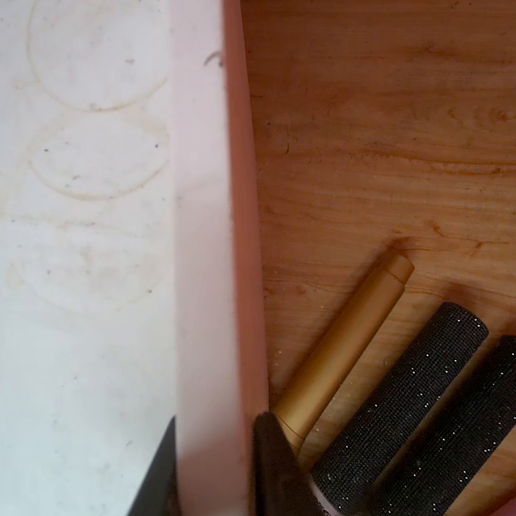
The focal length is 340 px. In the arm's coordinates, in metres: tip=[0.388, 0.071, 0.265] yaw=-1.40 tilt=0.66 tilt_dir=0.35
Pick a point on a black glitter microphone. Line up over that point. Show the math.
Black glitter microphone: pixel (368, 443)
Where the gripper would land: (227, 435)
Offset right in the picture: about 0.090 m
Offset up in the picture: about -0.072 m
Picture right, in the arm's axes = (cos(yaw), sin(yaw)) = (cos(-1.40), sin(-1.40)) = (0.170, -0.985)
Picture up, in the arm's axes = (-sin(yaw), cos(yaw)) = (0.985, 0.170)
Move = offset right * picture right + offset up * picture up = 0.090 * (0.170, -0.985) + (-0.072) * (0.985, 0.170) = (-0.056, -0.101) m
Target = tip + move = (0.388, 0.071) + (-0.056, -0.101) = (0.332, -0.030) m
Length of the move = sqrt((-0.056)^2 + (-0.101)^2) = 0.115 m
Lined up before the move (within 0.02 m)? 0.115 >= 0.02, so no
